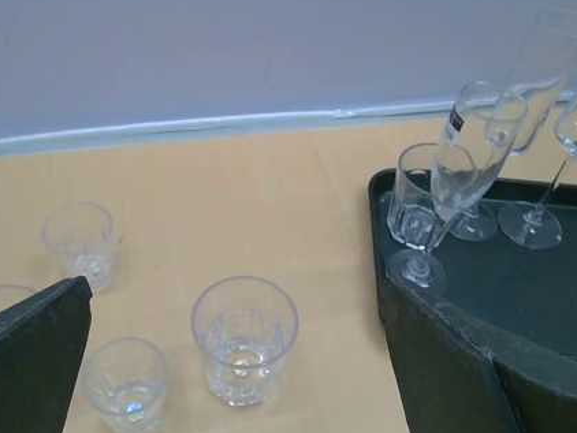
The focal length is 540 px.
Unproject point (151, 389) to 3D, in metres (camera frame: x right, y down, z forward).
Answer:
(-0.119, 0.150, 0.452)

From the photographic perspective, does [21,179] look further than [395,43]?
No

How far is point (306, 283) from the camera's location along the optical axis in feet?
1.805

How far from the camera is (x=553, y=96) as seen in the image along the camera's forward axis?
484 mm

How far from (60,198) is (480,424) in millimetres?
591

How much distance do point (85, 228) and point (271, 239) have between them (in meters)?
0.195

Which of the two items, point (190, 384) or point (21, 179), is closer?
point (190, 384)

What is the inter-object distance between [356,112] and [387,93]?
5.1 centimetres

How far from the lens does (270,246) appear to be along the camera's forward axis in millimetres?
580

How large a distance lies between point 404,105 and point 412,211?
0.279 metres

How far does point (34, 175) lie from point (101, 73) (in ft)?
0.486

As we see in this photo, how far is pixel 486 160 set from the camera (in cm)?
42.8

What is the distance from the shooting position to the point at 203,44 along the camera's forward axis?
0.649 metres

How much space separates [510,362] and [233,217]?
1.731 feet

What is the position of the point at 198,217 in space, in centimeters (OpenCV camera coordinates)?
(-10.1, 0.2, 59.9)

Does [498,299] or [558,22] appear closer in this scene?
[558,22]

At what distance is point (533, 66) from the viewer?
472 mm

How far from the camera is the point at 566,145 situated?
1.785 ft

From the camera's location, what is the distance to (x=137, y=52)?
63.5cm

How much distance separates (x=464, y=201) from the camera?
47.0cm

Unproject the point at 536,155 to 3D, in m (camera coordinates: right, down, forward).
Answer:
(0.329, -0.081, 0.730)

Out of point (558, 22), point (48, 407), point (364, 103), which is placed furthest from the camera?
point (364, 103)

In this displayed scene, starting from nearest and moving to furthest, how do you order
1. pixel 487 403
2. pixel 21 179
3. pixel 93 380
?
pixel 487 403, pixel 93 380, pixel 21 179
